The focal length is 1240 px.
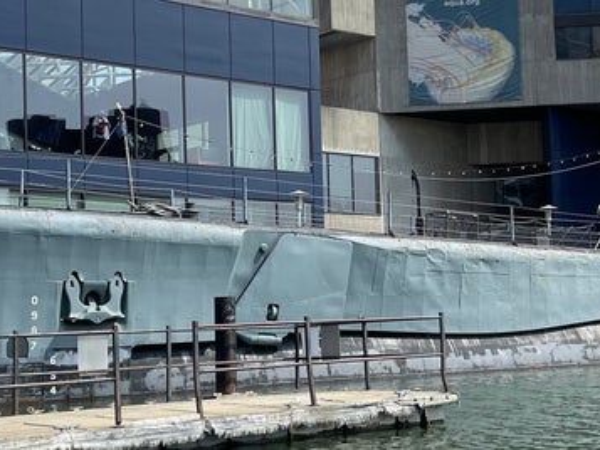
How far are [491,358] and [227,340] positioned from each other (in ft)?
29.3

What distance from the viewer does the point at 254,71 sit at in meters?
33.7

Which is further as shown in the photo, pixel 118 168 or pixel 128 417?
pixel 118 168

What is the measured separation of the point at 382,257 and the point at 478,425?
741 cm

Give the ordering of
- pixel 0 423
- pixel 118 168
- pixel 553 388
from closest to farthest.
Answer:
pixel 0 423 < pixel 553 388 < pixel 118 168

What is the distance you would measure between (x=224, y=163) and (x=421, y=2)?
20.1 meters

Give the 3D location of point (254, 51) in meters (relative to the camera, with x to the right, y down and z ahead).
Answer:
(-1.22, -4.71, 33.67)

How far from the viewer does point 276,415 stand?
15.5 meters

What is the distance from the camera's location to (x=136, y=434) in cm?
1431

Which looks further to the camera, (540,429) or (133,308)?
(133,308)

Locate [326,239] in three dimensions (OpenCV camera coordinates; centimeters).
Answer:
(51, 27, 2327)

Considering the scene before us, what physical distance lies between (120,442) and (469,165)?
42.6 m

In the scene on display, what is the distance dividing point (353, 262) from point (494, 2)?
1153 inches

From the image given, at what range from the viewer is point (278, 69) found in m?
34.4

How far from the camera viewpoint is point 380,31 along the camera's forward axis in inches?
2010

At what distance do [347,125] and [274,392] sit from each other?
91.8ft

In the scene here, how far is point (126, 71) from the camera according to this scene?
101 ft

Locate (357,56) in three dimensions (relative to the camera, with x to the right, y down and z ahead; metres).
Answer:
(2.38, -7.04, 51.60)

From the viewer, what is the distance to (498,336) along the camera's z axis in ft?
85.5

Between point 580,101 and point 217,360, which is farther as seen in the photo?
point 580,101

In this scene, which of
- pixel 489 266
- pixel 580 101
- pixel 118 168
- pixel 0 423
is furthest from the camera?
pixel 580 101

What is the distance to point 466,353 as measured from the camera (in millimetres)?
25184

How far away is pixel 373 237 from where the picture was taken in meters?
24.3
